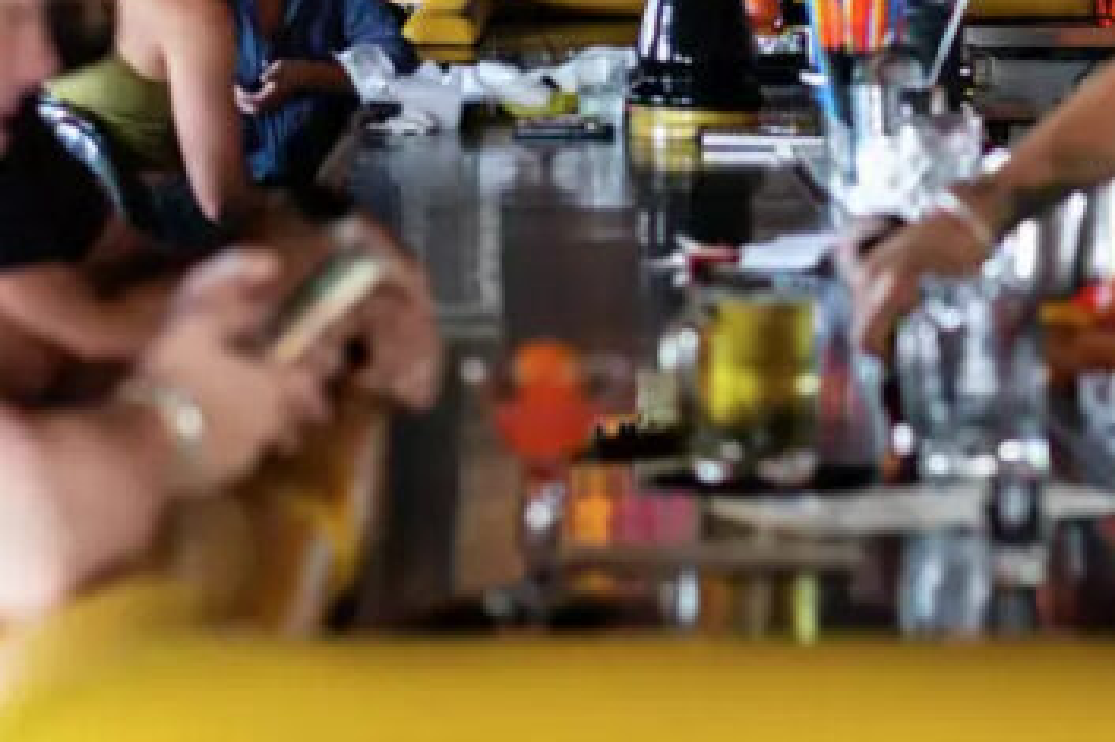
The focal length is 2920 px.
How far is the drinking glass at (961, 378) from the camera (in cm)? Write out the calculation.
Edges: (970, 277), (970, 481)
Physical size: about 14.3 cm
Size in pixels = 481 - 277 = 204 px
Distance from the camera = focal length * physical size / size in pixels = 2920 * 14.3 / 204 = 204.7 cm
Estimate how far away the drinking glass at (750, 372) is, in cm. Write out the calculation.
Edges: (750, 282), (750, 486)
Physical size: about 14.6 cm
Size in pixels = 486 - 282 = 204 px
Distance from the camera = focal length * physical size / size in pixels = 2920 * 14.6 / 204 = 209.0 cm
